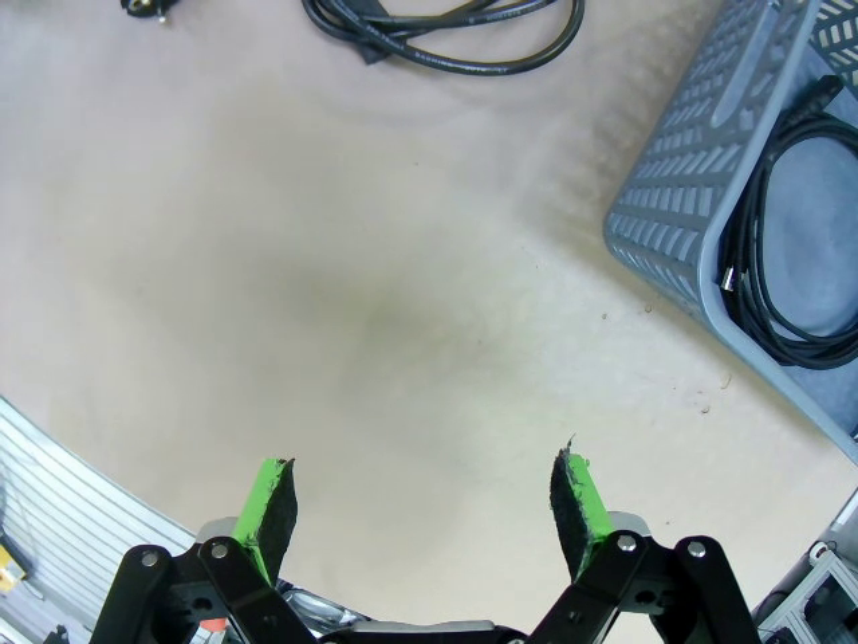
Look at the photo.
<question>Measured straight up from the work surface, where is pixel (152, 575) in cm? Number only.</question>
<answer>19.3</answer>
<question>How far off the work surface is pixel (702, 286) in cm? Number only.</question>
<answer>12.6</answer>
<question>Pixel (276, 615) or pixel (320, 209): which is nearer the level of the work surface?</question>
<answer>pixel (320, 209)</answer>
